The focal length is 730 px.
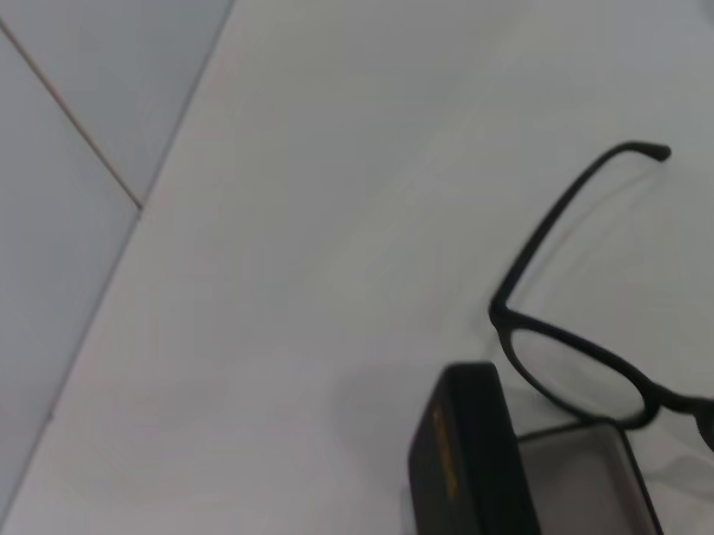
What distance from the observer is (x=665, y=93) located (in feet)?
1.256

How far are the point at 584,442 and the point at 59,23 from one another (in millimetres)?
336

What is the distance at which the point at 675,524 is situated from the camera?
0.835 feet

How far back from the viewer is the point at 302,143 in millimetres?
447

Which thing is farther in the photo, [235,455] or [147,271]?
[147,271]

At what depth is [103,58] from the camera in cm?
42.9

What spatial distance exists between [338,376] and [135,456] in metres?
0.101

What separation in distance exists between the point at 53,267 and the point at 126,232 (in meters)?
0.064

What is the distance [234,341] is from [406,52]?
0.227m

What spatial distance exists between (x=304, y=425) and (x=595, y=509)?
0.409 feet

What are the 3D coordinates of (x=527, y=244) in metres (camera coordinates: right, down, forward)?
(0.081, -0.011, 0.348)

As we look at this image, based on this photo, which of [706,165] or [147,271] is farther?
[147,271]

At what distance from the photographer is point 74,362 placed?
389mm

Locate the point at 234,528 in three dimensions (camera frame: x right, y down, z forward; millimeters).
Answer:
(-51, 108, 303)

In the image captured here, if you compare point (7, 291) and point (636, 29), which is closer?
point (7, 291)

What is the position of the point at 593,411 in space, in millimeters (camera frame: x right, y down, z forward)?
(93, 56, 288)

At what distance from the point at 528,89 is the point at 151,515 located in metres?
0.296

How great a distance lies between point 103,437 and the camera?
352 millimetres

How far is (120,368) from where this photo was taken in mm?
376

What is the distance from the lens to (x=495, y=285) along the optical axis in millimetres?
339

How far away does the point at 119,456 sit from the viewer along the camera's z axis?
343 millimetres
